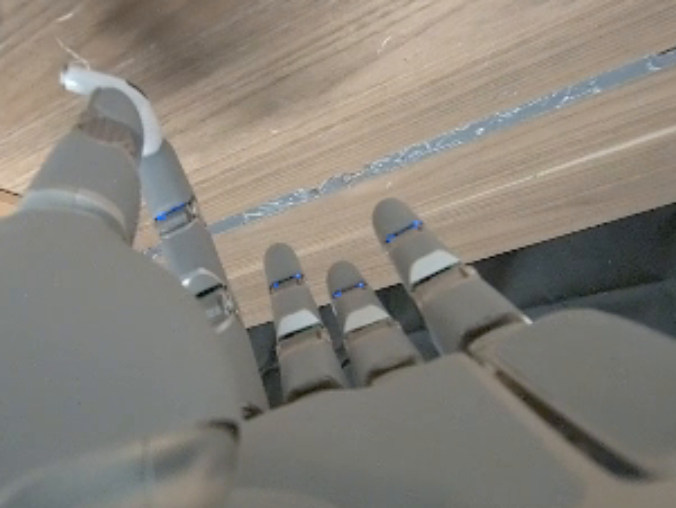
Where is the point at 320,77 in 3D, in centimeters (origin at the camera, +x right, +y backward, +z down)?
(-1.1, -24.1, -7.5)

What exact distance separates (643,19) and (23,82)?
0.28m

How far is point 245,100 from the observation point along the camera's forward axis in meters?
0.24

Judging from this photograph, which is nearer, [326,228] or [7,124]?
[7,124]

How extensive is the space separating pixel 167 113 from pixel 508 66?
0.17m

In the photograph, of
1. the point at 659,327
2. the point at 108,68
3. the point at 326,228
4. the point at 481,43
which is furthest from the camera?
the point at 659,327

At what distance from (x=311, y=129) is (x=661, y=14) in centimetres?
16.4

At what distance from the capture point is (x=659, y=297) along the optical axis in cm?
55.1

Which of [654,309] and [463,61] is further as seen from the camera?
[654,309]

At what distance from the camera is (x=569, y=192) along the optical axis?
457 mm

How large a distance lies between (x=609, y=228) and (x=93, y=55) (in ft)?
1.74

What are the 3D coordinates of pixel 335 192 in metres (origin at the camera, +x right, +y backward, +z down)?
(-0.005, -0.344, -0.037)

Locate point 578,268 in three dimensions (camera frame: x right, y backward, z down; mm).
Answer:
(227, -572, 15)

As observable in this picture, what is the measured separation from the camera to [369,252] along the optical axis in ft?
1.52

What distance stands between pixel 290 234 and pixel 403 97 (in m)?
0.14

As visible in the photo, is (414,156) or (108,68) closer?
(108,68)

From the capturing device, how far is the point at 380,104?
0.27 m

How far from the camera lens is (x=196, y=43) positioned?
197 mm

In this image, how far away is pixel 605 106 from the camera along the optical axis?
34.6cm

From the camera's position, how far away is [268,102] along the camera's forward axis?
243 millimetres

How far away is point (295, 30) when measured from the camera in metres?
0.21

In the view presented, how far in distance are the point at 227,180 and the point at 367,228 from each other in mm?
151

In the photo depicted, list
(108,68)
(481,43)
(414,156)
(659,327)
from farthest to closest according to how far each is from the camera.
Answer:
(659,327), (414,156), (481,43), (108,68)
